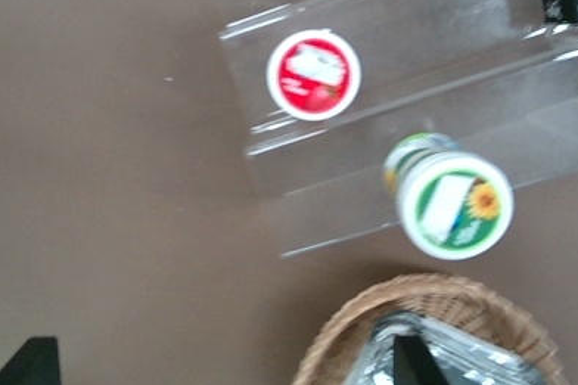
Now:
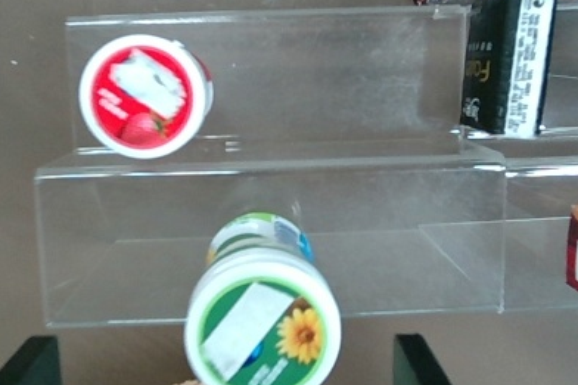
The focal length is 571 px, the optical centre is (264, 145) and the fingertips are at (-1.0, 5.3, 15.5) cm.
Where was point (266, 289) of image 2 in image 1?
[453, 178]
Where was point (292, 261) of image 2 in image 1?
[464, 154]
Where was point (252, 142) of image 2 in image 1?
[384, 85]
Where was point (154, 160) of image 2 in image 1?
[333, 117]
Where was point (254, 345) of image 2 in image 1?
[454, 216]
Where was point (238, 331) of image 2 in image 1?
[441, 210]
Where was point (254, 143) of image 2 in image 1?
[386, 86]
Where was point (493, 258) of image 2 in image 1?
out of view
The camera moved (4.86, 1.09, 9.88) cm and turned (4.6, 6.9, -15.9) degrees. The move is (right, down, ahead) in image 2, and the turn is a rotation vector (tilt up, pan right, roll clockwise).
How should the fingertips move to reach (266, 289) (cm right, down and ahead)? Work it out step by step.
Same point in image 1: (453, 178)
Lens distortion: small
Corrected for the turn = (453, 178) rotated by (-4.6, -6.9, 15.9) degrees = (360, 262)
Parallax in x = 360 - 266 = 94 px
Pixels from centre = 360 - 264 = 96 px
Depth = (focal length * move right - pixels from centre * move ahead) / parallax = (571 * 4.86 - 96 * 9.88) / 94 = (2775.06 - 948.48) / 94 = 1826.58 / 94 = 19.4 cm
Right of the camera = (x - centre x) * depth / focal length = (266 - 264) * 19.4 / 571 = 0.1 cm
Down from the camera = (y - centre y) * depth / focal length = (289 - 145) * 19.4 / 571 = 4.9 cm
Offset = (right, down, depth) - fingertips = (0.1, 4.9, 19.4) - (-1.0, 5.3, 15.5) = (1.1, -0.4, 3.9) cm
Would closing now pinch that exact spot? no
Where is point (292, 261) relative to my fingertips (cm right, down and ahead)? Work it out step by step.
Same point in image 1: (464, 154)
Lens distortion: small
Corrected for the turn = (464, 154) rotated by (-4.6, -6.9, 15.9) degrees = (376, 242)
Parallax in x = 376 - 292 = 84 px
Pixels from centre = 376 - 264 = 112 px
Depth = (focal length * move right - pixels from centre * move ahead) / parallax = (571 * 4.86 - 112 * 9.88) / 84 = (2775.06 - 1106.56) / 84 = 1668.5 / 84 = 19.9 cm
Right of the camera = (x - centre x) * depth / focal length = (292 - 264) * 19.9 / 571 = 1.0 cm
Down from the camera = (y - centre y) * depth / focal length = (261 - 145) * 19.9 / 571 = 4.0 cm
Offset = (right, down, depth) - fingertips = (1.0, 4.0, 19.9) - (-1.0, 5.3, 15.5) = (2.0, -1.3, 4.4) cm
Would closing now pinch that exact spot? no
